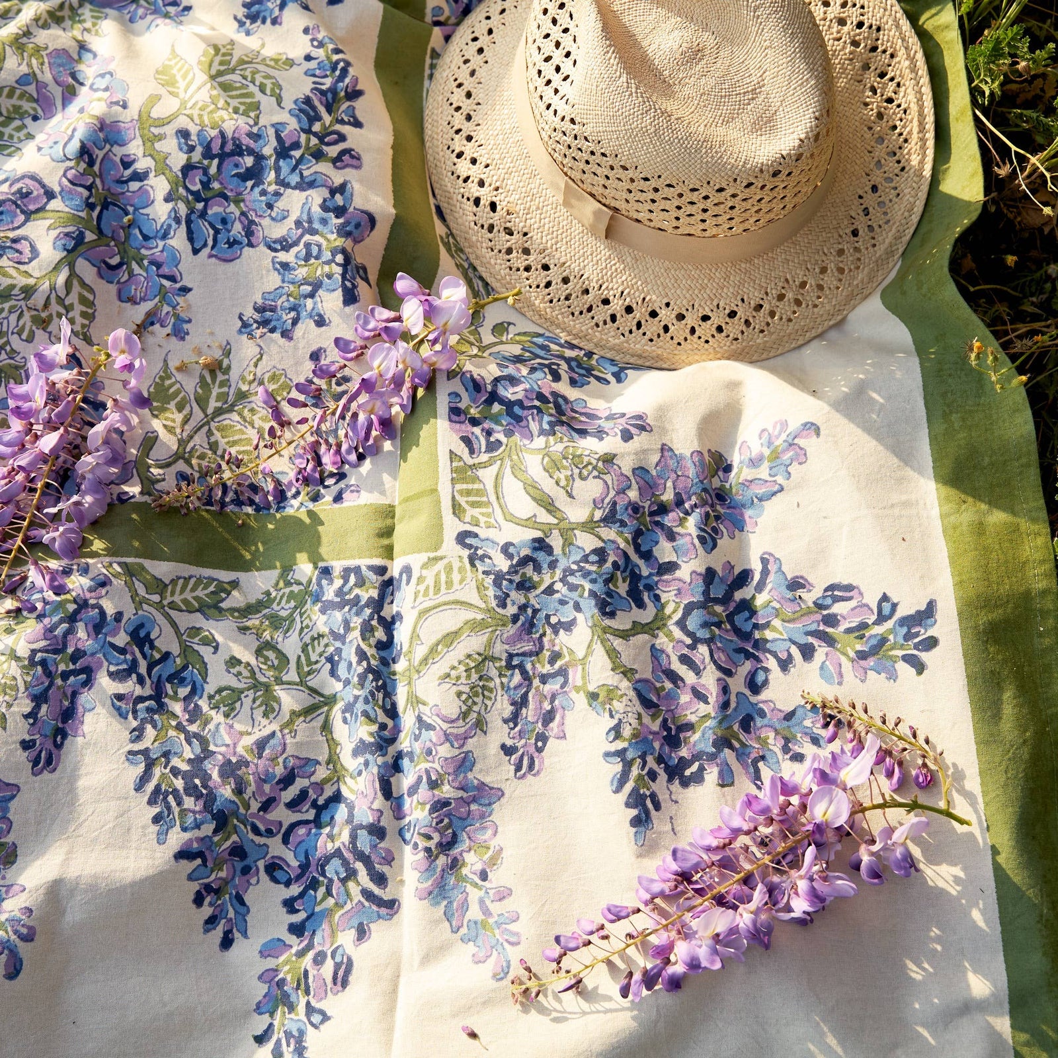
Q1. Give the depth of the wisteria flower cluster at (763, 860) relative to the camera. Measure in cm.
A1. 85.4 cm from the camera.

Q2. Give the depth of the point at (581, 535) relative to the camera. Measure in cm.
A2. 95.2 cm from the camera.

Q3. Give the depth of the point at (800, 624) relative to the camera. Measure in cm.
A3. 93.6 cm from the camera.

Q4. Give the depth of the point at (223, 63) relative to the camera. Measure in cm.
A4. 106.3 cm from the camera.

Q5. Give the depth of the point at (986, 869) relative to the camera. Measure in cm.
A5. 87.4 cm from the camera.

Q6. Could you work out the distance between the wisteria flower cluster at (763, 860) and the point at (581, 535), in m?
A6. roughly 0.237 m

